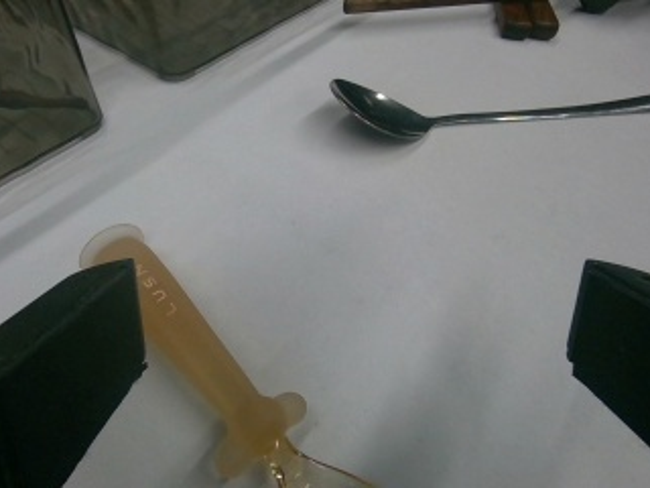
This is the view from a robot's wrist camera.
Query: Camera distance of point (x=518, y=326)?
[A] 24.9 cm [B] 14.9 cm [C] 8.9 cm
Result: [B]
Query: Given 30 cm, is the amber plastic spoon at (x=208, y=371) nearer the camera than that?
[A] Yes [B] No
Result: [A]
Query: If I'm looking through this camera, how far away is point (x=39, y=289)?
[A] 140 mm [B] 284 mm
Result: [A]
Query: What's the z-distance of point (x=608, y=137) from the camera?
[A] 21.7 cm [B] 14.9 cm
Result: [A]
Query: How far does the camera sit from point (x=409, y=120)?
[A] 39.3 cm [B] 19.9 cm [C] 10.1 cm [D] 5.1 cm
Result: [B]
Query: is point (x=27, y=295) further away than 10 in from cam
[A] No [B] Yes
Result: [A]
